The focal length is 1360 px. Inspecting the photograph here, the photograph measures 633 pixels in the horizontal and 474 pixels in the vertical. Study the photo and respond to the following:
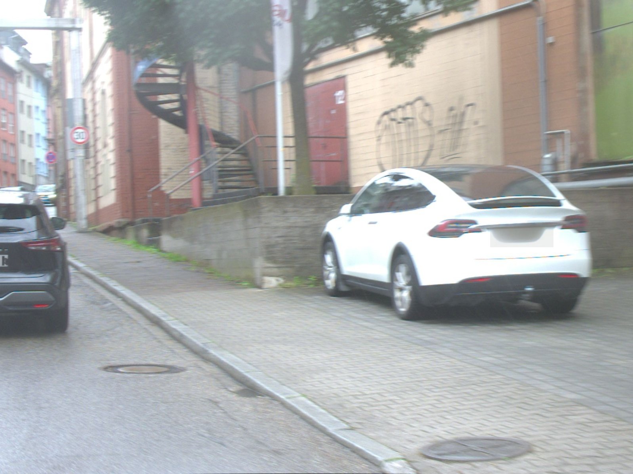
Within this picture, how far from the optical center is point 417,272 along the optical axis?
48.2 ft

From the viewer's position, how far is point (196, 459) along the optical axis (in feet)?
28.4

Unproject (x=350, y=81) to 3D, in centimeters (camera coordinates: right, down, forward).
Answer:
(79, -362, 3166)

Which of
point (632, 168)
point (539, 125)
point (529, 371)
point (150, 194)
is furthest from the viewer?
point (150, 194)

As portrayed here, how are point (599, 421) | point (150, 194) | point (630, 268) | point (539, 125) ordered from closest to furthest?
point (599, 421) → point (630, 268) → point (539, 125) → point (150, 194)

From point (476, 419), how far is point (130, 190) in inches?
1104

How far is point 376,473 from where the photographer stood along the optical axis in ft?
26.1

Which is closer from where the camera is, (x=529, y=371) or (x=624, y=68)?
(x=529, y=371)

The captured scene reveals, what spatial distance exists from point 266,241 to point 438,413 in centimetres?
954

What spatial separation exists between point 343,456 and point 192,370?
4.76 m

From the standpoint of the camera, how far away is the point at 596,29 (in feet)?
77.0

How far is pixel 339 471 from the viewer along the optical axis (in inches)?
325

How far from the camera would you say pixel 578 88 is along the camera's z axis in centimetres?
2380

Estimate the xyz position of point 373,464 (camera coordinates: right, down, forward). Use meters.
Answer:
(0.34, 1.37, 8.25)

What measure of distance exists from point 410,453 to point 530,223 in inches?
229

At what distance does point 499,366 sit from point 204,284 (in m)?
10.5

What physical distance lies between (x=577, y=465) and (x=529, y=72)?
17.8 m

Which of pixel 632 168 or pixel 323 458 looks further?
pixel 632 168

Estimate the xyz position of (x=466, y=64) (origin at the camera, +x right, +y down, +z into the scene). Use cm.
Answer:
(299, -341, 2708)

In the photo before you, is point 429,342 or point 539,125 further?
point 539,125

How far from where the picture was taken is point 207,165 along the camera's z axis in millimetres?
33955

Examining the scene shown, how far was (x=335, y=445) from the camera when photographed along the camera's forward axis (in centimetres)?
899

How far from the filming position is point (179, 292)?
2041 centimetres
